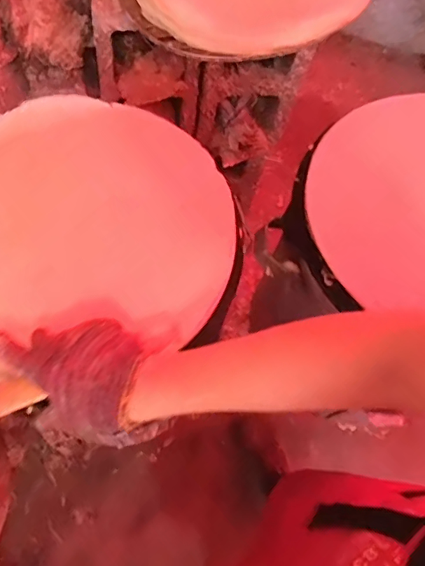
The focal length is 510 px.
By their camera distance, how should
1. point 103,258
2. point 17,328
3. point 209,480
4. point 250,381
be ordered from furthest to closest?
point 209,480 > point 103,258 > point 17,328 > point 250,381

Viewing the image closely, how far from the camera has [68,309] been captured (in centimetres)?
53.7

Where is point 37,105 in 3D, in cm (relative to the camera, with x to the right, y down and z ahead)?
(-23.1, -23.4, 64.1)

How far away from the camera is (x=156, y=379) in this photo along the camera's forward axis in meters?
0.45

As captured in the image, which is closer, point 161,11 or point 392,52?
point 161,11

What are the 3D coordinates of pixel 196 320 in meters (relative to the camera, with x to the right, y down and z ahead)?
(-0.018, 0.039, 0.541)

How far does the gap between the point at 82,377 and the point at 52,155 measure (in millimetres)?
316

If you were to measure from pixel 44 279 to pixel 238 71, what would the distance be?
0.62 m

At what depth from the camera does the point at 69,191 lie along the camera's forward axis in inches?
24.29

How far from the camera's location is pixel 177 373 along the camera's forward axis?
450 mm

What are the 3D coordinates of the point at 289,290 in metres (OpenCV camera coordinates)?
(0.114, 0.010, 0.772)

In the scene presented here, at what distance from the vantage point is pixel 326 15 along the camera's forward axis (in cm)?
72.1

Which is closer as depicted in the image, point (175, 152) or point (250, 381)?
point (250, 381)

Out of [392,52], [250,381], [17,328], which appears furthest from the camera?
[392,52]

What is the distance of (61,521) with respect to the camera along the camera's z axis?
117.5 cm

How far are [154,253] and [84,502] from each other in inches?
33.13

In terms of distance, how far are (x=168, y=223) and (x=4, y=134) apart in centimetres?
24.8

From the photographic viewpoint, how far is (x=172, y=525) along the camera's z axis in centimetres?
122.5

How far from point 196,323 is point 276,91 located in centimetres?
61.2

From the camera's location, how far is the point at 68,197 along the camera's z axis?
24.18 inches

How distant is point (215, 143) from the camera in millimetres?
1069

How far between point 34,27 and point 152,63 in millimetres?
219

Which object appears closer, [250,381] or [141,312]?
[250,381]
